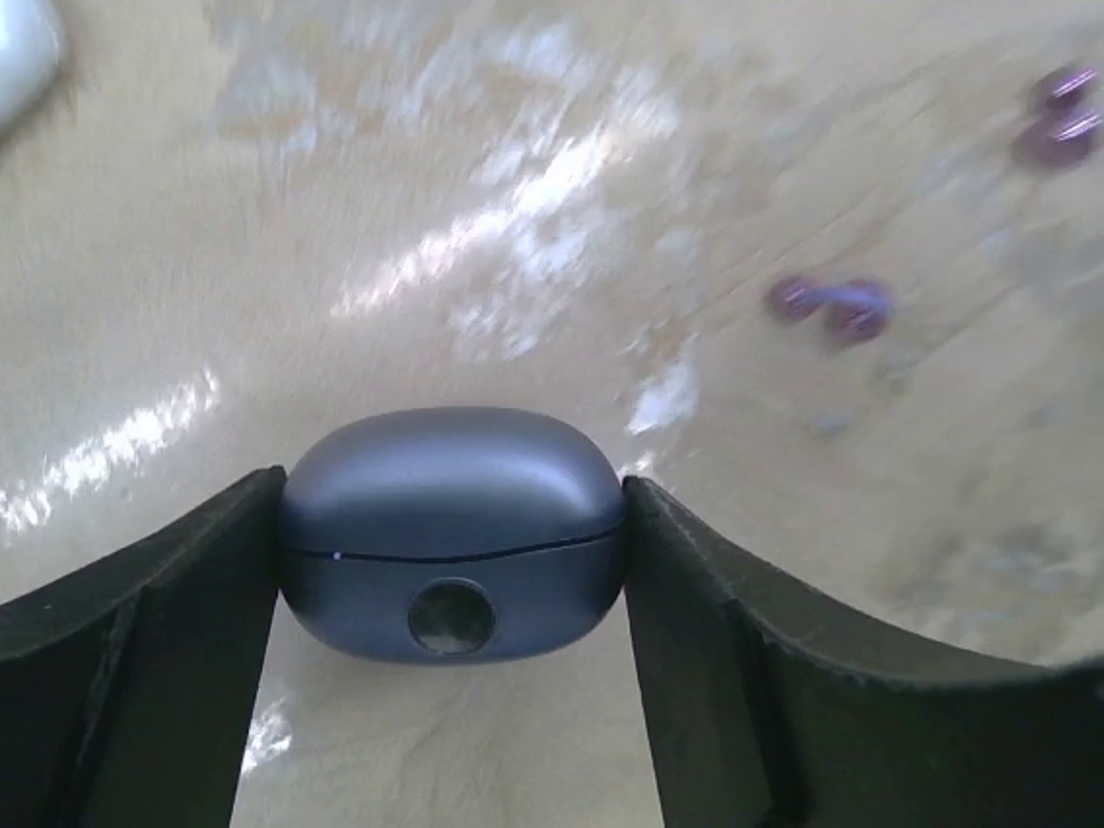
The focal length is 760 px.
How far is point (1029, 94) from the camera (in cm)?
22.7
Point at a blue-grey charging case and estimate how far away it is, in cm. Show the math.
Pixel: (453, 535)
Opposite edges: (278, 536), (624, 536)
Apparent size = 624 − 278 = 346 px
Actual size ≈ 5.9 cm
Depth = focal length × actual size / apparent size = 760 × 5.9 / 346 = 13.0 cm
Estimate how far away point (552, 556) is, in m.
0.125
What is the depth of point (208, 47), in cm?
19.9
